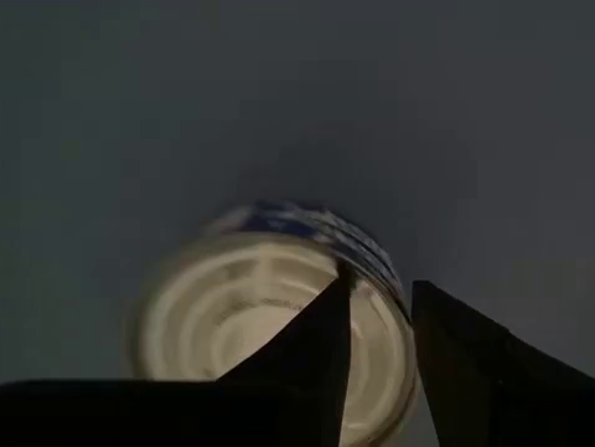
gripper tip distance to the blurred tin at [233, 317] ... 4.0 centimeters
